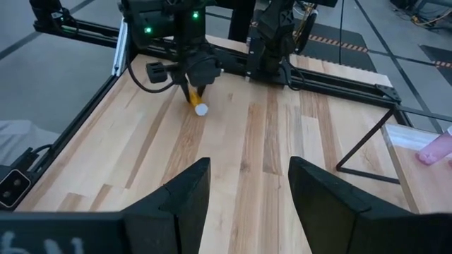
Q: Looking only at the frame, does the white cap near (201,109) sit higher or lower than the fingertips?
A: Higher.
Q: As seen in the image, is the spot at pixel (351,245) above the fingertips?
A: No.
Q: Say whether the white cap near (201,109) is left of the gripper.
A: Yes.
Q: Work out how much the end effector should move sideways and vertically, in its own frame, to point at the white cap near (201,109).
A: 7.2 cm left / 8.4 cm down.
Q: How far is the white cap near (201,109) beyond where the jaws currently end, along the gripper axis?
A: 39.6 cm.
